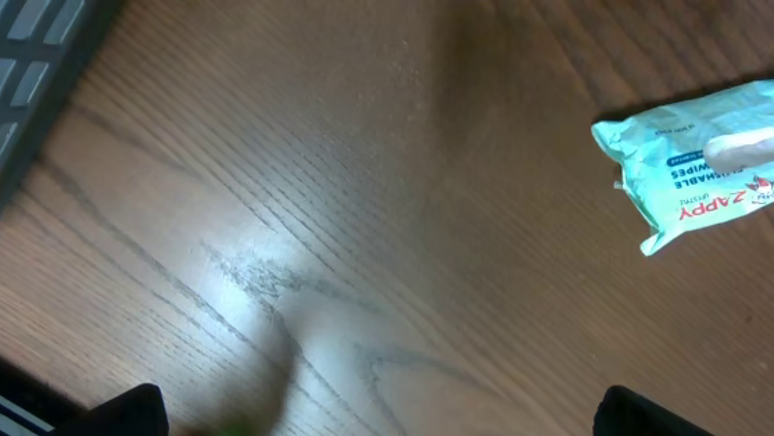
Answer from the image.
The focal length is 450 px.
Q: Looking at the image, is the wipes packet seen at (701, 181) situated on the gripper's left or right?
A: right
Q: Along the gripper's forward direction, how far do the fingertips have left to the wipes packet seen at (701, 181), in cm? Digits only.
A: 15.9
